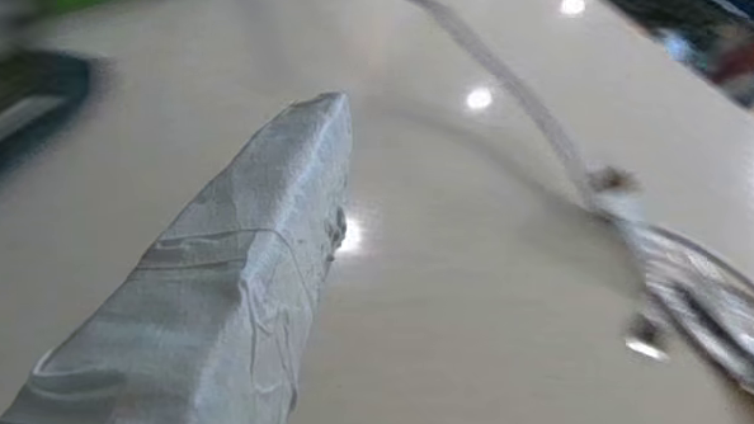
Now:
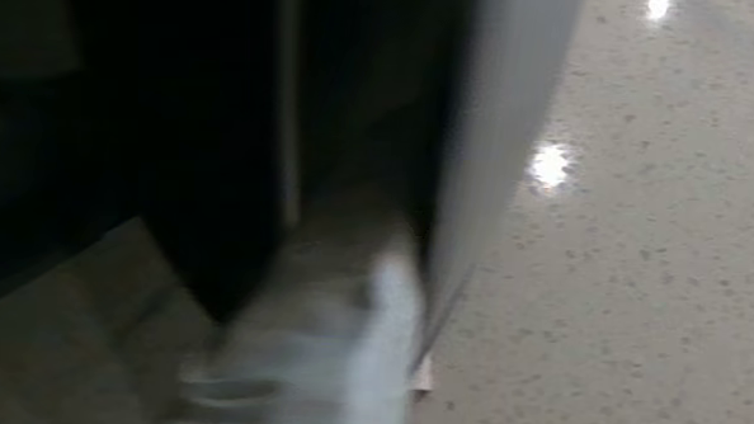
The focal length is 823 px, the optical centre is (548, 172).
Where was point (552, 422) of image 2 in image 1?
[15, 302]
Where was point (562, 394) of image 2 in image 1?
[32, 287]
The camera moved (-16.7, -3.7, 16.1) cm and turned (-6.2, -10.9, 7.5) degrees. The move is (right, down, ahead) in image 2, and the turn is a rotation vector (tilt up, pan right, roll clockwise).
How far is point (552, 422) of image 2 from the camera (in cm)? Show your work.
Match in image 1: (15, 302)
Lens distortion: small
Without the rotation = (15, 302) rotated by (6.2, 10.9, -7.5) degrees = (233, 256)
Disparity in x = 233 - 552 = -319 px
Pixels from centre = 233 - 548 = -315 px
Depth = (focal length * move right - pixels from centre * move ahead) / disparity = (823 * (-16.7) - (-315) * 16.1) / (-319) = (-13744.1 - (-5071.5)) / (-319) = -8672.6 / (-319) = 27.2 cm
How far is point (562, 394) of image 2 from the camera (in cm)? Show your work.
Match in image 1: (32, 287)
Lens distortion: small
Without the rotation = (32, 287) rotated by (6.2, 10.9, -7.5) degrees = (245, 241)
Disparity in x = 245 - 562 = -317 px
Pixels from centre = 245 - 548 = -303 px
Depth = (focal length * move right - pixels from centre * move ahead) / disparity = (823 * (-16.7) - (-303) * 16.1) / (-317) = (-13744.1 - (-4878.3)) / (-317) = -8865.8 / (-317) = 28.0 cm
